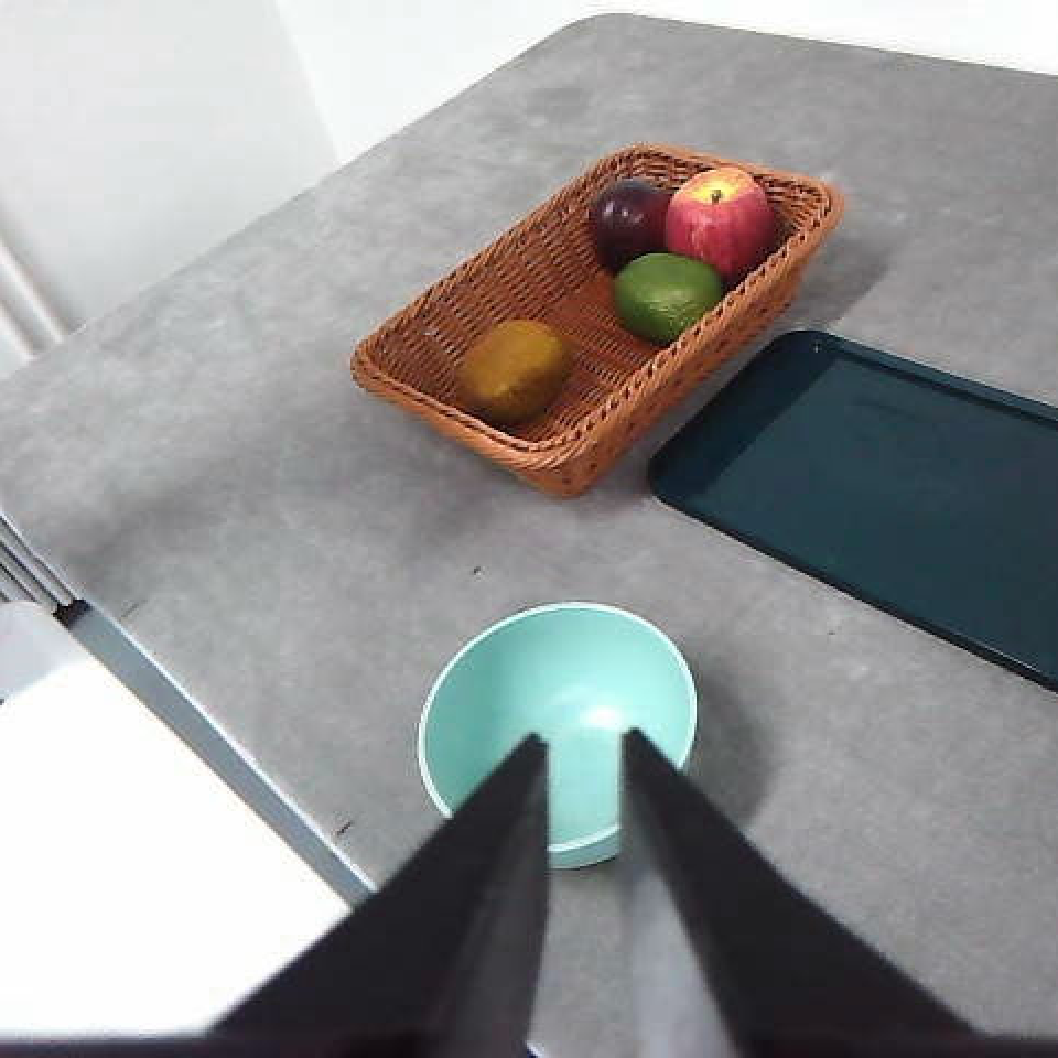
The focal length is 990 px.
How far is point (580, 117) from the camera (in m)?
0.899
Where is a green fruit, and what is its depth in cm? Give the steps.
Location: (668, 294)
Edges: (626, 328), (695, 260)
Apparent size = √((695 - 626)² + (328 - 260)²) = 97 px
Real size ≈ 5.9 cm
Depth = focal length × real size / apparent size = 990 × 5.9 / 97 = 60.2 cm
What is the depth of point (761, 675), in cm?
47.5
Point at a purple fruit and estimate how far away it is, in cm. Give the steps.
Location: (629, 221)
Edges: (591, 231), (663, 213)
Apparent size = √((663 - 591)² + (231 - 213)²) = 74 px
Real size ≈ 5.1 cm
Depth = focal length × real size / apparent size = 990 × 5.1 / 74 = 68.2 cm
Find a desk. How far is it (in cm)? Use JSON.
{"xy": [252, 508], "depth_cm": 63.1}
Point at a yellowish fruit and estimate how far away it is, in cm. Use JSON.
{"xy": [516, 369], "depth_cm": 59.3}
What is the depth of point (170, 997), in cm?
42.8
